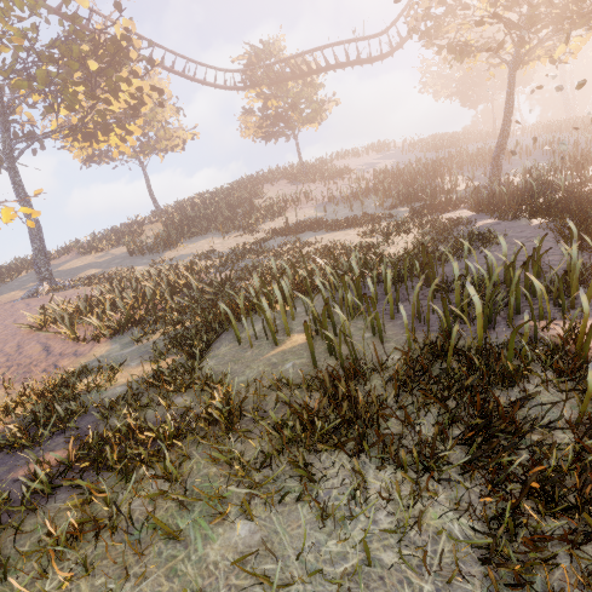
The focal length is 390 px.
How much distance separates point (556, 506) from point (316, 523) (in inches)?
78.7

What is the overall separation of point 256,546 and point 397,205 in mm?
21252

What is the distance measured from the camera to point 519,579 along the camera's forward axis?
2.61 meters

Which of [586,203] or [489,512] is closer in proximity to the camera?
[489,512]

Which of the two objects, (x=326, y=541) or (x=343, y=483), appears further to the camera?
(x=343, y=483)

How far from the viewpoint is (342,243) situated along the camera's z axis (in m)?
16.4

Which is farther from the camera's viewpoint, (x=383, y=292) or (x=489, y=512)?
(x=383, y=292)

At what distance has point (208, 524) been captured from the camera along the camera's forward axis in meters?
3.36

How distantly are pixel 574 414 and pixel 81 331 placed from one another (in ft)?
41.6

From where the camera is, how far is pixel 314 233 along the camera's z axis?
21.4 m

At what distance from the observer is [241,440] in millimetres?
4313

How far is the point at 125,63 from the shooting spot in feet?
70.4

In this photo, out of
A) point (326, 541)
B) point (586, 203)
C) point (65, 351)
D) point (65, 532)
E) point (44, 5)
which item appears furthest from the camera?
point (44, 5)

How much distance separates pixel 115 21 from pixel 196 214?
53.8 ft

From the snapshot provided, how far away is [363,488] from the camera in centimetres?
337

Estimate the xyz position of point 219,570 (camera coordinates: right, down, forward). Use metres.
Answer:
(-0.60, 2.21, 3.00)

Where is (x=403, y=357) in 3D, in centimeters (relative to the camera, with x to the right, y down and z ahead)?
(149, 85, 511)

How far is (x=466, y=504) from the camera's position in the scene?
316cm

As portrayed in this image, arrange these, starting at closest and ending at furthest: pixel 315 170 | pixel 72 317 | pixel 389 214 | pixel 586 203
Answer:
pixel 72 317, pixel 586 203, pixel 389 214, pixel 315 170

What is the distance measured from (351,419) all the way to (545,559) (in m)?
2.01

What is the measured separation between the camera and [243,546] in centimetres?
314

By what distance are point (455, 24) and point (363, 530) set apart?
21232mm

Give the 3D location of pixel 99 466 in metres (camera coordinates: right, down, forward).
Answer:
(-2.30, 2.04, 4.67)
